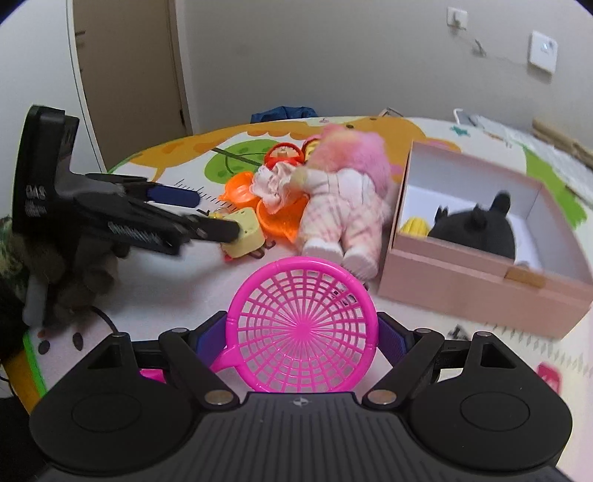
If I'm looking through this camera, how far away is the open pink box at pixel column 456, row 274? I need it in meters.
Approx. 0.172 m.
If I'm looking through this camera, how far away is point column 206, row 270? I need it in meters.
Approx. 0.243 m.
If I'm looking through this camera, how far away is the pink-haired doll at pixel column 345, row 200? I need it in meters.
Approx. 0.228 m.
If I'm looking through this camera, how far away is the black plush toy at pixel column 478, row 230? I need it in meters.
Approx. 0.175 m.
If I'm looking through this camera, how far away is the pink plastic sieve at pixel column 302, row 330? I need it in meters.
Approx. 0.135 m.
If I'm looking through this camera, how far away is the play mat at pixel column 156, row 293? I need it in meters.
Approx. 0.223 m.
